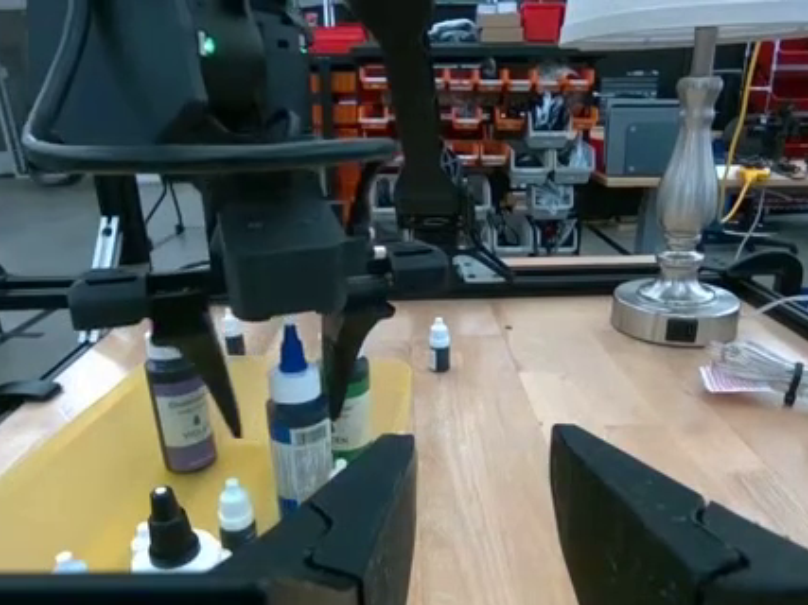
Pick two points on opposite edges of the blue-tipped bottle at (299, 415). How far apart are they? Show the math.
True size ≈ 2.9 cm
Opposite edges: (270, 419), (326, 413)
Apparent size = √((326 - 270)² + (419 - 413)²) = 56 px
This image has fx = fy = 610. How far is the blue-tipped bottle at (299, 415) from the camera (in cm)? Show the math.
Distance from the camera = focal length × true size / apparent size = 610 × 2.9 / 56 = 31.6 cm
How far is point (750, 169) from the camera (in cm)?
223.9
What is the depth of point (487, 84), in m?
2.086
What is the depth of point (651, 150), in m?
2.178
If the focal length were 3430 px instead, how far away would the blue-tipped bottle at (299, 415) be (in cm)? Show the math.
Distance from the camera = focal length × true size / apparent size = 3430 × 2.9 / 56 = 177.6 cm
